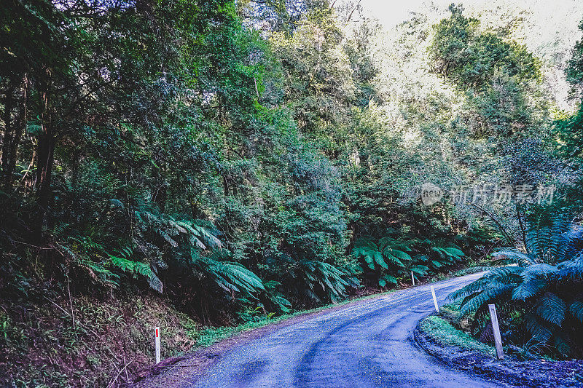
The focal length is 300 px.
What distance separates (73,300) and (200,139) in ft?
14.6

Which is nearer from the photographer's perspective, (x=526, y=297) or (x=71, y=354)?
(x=71, y=354)

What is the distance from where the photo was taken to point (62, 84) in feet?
19.5

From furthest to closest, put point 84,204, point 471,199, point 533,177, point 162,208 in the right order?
1. point 471,199
2. point 533,177
3. point 162,208
4. point 84,204

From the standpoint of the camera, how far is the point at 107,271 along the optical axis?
590 cm

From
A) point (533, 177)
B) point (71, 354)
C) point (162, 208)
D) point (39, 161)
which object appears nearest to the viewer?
point (71, 354)

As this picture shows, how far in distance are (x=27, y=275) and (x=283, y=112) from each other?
1376 centimetres

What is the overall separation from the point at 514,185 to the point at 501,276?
986cm

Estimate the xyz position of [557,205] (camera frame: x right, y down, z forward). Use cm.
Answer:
(658, 29, 738)

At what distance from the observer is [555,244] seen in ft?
22.5

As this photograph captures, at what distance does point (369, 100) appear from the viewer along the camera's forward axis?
89.1 feet

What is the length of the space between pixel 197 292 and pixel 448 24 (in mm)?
36018

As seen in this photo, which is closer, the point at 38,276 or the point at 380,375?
the point at 380,375

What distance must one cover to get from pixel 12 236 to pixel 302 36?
22523 millimetres

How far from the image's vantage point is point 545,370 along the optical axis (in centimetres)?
362

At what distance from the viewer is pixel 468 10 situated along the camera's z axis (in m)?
33.7

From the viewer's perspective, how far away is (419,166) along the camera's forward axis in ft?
72.3

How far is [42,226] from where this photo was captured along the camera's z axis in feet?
17.8

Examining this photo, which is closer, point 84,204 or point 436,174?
point 84,204

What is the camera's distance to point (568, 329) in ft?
18.8

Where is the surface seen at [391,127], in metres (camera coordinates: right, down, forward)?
(8.09, -5.36, 24.12)

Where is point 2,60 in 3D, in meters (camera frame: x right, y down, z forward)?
(-4.30, -1.98, 4.45)

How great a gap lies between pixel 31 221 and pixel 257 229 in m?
7.59
